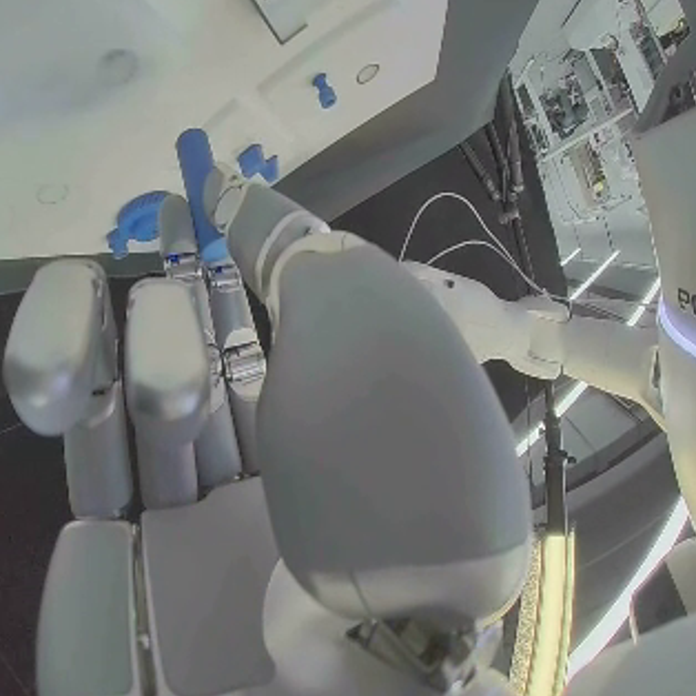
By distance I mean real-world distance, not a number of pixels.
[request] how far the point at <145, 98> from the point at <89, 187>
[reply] Roughly 8.5 cm.
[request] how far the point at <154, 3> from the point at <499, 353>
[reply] Roughly 50.9 cm.
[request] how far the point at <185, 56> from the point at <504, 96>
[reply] Roughly 71.4 cm.
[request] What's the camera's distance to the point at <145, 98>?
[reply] Roughly 12.3 cm.
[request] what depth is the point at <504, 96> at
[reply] Roughly 55.0 cm.
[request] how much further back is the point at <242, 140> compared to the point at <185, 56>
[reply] Roughly 10.2 cm.
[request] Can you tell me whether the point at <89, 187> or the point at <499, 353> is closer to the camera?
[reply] The point at <89, 187>.
